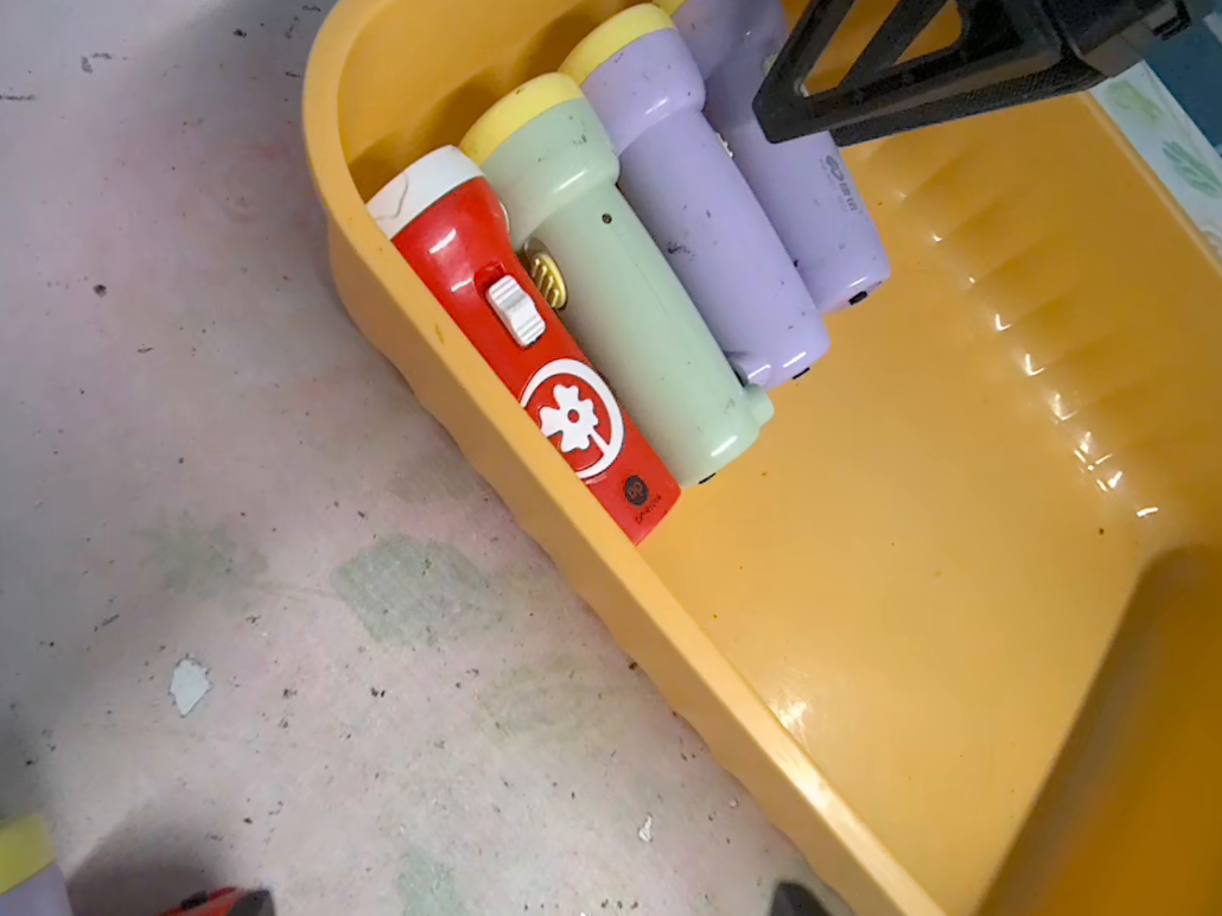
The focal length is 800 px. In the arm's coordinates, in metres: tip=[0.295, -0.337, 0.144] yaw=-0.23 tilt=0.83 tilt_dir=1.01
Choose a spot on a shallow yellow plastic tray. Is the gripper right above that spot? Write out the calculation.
Shallow yellow plastic tray: pixel (1025, 619)
Going straight down, the gripper lands at: (354, 792)
Gap right in the picture ≈ 0.250 m
Gap up in the picture ≈ 0.050 m
Picture right, in the arm's axes = (cos(yaw), sin(yaw)) = (cos(-0.23), sin(-0.23)) = (0.974, -0.228)
Picture up, in the arm's axes = (-sin(yaw), cos(yaw)) = (0.228, 0.974)
Move = gap right * picture right + gap up * picture up = 0.250 * (0.974, -0.228) + 0.050 * (0.228, 0.974) = (0.255, -0.008) m
Goal = tip + move = (0.295, -0.337) + (0.255, -0.008) = (0.550, -0.345) m
Distance to move = sqrt(0.255^2 + (-0.008)^2) = 0.255 m
Lined up (within 0.02 m)? 0.255 >= 0.02, so no
